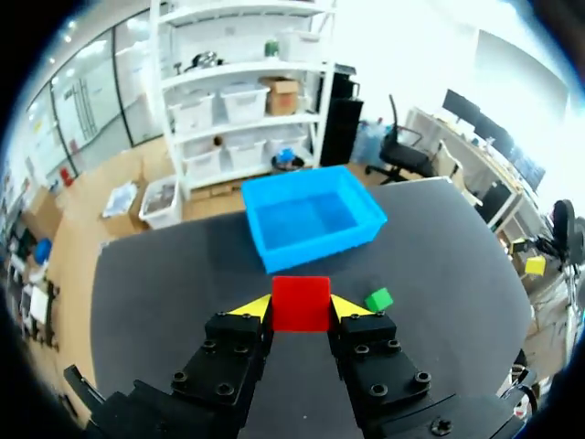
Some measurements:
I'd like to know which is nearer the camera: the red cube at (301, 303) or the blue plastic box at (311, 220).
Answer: The red cube.
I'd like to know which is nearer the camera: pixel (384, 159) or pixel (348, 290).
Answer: Pixel (348, 290).
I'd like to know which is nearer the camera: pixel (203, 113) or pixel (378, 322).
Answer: Pixel (378, 322).
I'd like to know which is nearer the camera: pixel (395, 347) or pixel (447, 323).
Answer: Pixel (395, 347).
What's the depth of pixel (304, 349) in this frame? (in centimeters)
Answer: 23.7 cm.
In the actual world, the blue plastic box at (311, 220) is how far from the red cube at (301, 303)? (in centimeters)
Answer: 29.6 cm.
